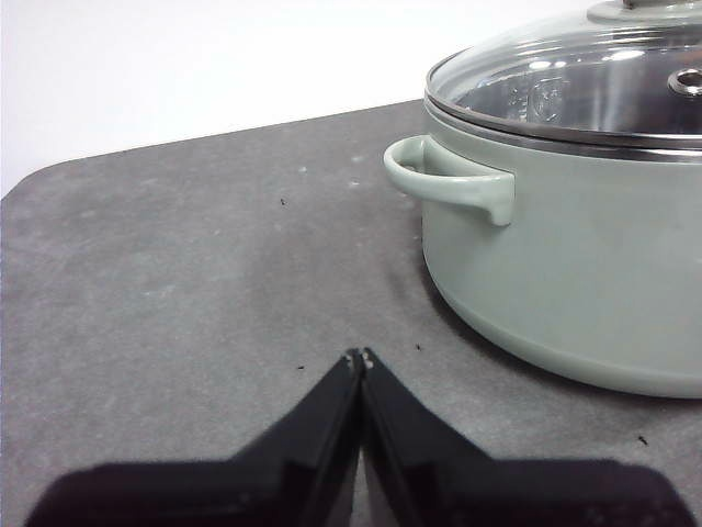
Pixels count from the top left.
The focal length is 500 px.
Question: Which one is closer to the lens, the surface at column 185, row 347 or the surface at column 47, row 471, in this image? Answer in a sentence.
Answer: It looks like the surface at column 47, row 471 is nearer.

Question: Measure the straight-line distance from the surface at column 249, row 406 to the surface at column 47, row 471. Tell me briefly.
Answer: About 10.6 centimeters apart.

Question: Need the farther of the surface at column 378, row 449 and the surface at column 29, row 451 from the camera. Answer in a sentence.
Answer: It's the surface at column 29, row 451.

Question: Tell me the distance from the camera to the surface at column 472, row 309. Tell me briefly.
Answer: About 28.4 centimeters.

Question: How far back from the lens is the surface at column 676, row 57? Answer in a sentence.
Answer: I'd say 33.3 centimeters.

